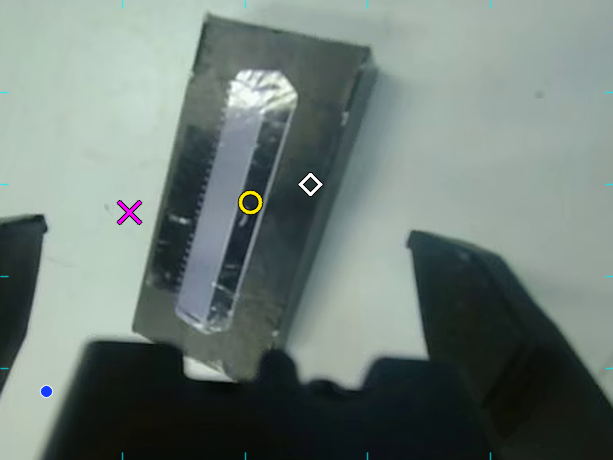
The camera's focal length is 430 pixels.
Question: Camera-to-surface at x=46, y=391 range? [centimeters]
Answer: About 20.9 cm.

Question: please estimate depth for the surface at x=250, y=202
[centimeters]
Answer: Estimated at 15.4 cm.

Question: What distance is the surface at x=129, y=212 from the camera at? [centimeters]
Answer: Depth: 19.0 cm.

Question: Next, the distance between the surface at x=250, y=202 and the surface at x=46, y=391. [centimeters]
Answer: Around 16.2 cm.

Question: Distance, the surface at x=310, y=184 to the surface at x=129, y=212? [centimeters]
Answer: Around 9.2 cm.

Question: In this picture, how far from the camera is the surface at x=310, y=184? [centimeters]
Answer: About 14.9 cm from the camera.

